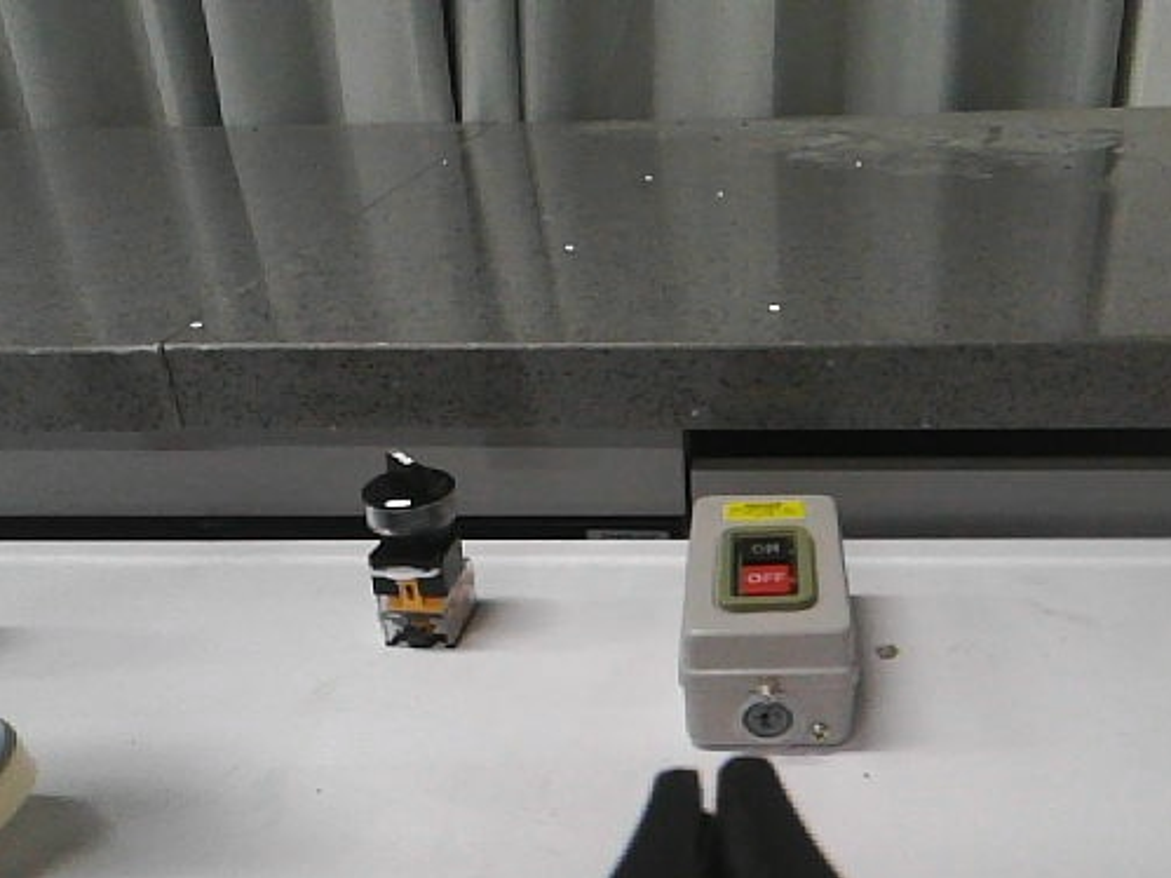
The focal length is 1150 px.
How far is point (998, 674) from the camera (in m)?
0.430
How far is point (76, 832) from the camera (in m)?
0.372
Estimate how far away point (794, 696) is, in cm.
38.0
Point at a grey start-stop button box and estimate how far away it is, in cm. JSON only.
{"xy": [766, 632], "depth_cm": 37.2}
